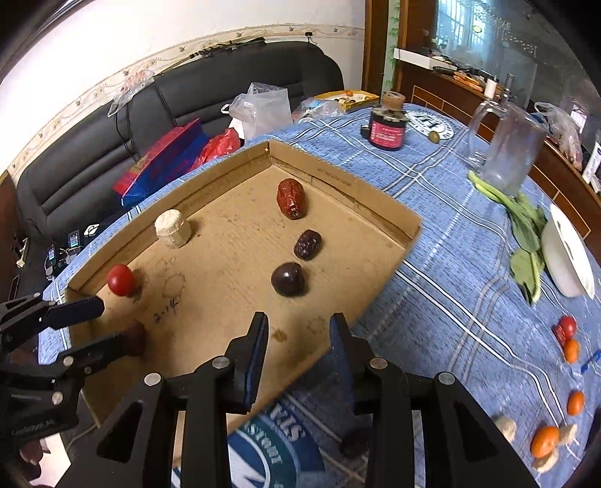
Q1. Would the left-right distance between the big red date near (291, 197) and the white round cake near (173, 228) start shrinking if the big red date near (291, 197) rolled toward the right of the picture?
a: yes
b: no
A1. b

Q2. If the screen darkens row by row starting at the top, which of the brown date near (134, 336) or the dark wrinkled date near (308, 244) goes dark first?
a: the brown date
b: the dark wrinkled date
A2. b

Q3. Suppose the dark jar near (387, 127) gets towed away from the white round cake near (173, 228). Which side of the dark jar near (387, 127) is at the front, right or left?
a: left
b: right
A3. b

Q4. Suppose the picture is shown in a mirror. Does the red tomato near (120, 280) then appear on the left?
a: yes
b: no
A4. b

